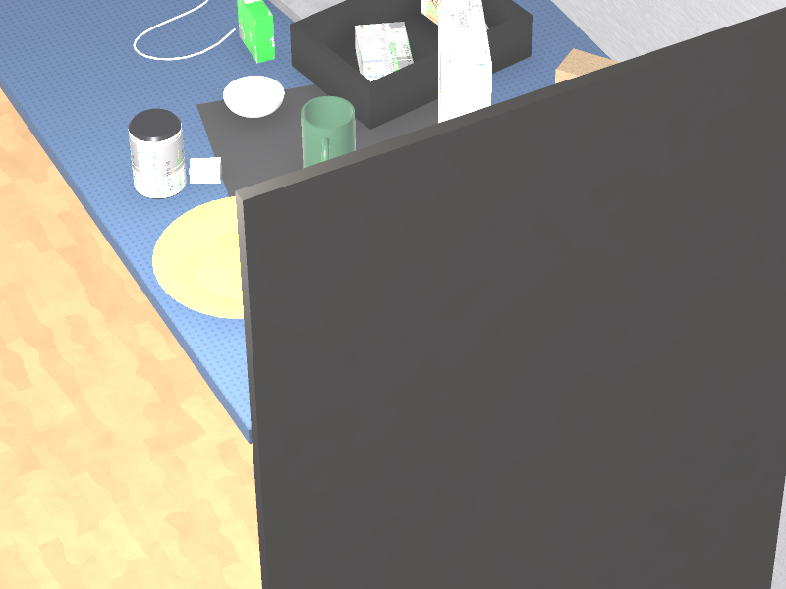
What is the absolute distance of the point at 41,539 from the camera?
4221 millimetres

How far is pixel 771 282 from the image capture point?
3.408 meters

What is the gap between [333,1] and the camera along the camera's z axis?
3864 millimetres

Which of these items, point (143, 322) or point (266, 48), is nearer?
point (266, 48)

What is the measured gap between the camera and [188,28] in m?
3.819

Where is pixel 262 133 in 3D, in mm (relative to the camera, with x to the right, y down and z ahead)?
(-189, -233, 3616)

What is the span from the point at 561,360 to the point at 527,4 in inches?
30.74

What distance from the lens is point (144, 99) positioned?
3684 mm

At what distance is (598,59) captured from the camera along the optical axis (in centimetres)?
359.8

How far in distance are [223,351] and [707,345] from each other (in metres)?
0.673

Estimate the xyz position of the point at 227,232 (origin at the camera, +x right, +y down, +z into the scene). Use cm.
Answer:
(-22.9, -8.6, 344.3)

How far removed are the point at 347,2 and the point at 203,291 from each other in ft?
1.999

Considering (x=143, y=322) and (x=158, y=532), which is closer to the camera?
(x=158, y=532)

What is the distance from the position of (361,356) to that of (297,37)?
2.481ft

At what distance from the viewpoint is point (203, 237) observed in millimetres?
3431

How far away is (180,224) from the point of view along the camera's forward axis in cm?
343.6
